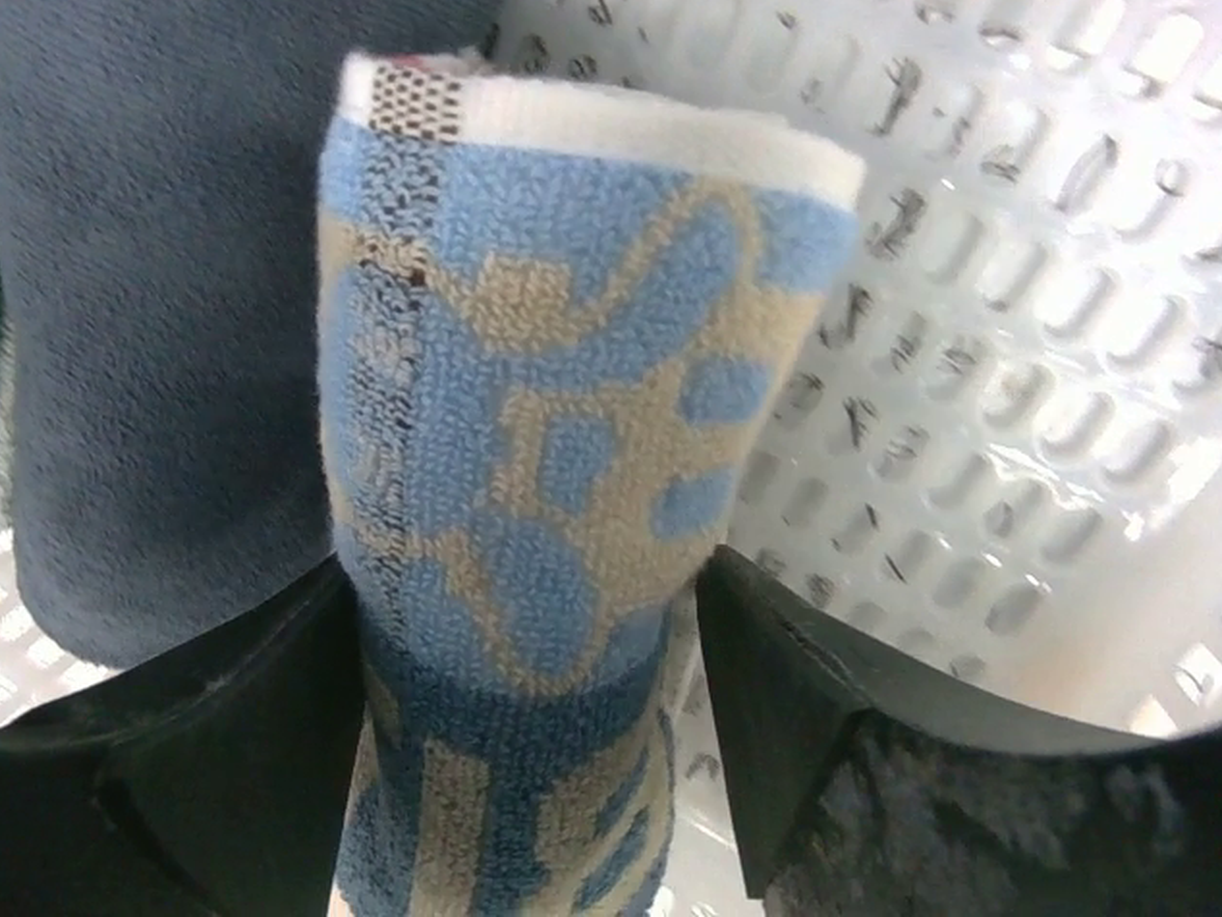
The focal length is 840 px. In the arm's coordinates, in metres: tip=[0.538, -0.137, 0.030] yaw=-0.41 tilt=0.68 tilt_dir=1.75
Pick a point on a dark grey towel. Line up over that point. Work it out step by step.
Dark grey towel: pixel (161, 280)
Spot straight below the gripper: (537, 561)
Error right in the image ≈ -0.038 m
Error up in the image ≈ 0.051 m
Image right, in the arm's axes = (cos(yaw), sin(yaw)) = (cos(-0.41), sin(-0.41)) = (0.917, -0.399)
Image up, in the arm's axes = (-sin(yaw), cos(yaw)) = (0.399, 0.917)
Move = error right * image right + error up * image up = -0.038 * (0.917, -0.399) + 0.051 * (0.399, 0.917) = (-0.014, 0.062) m
New position = tip + move = (0.538, -0.137) + (-0.014, 0.062) = (0.524, -0.075) m
Length of the move = sqrt((-0.014)^2 + 0.062^2) = 0.064 m
Lined up to begin with (within 0.02 m)? 0.064 >= 0.02, so no
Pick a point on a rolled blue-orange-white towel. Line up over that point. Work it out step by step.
Rolled blue-orange-white towel: pixel (547, 377)
Spot straight below the gripper: (537, 561)
Error right in the image ≈ 0.020 m
Error up in the image ≈ 0.044 m
Image right, in the arm's axes = (cos(yaw), sin(yaw)) = (cos(-0.41), sin(-0.41)) = (0.917, -0.399)
Image up, in the arm's axes = (-sin(yaw), cos(yaw)) = (0.399, 0.917)
Move = error right * image right + error up * image up = 0.020 * (0.917, -0.399) + 0.044 * (0.399, 0.917) = (0.036, 0.032) m
New position = tip + move = (0.538, -0.137) + (0.036, 0.032) = (0.574, -0.105) m
Length of the move = sqrt(0.036^2 + 0.032^2) = 0.048 m
Lined up to begin with (within 0.02 m)? 0.048 >= 0.02, so no
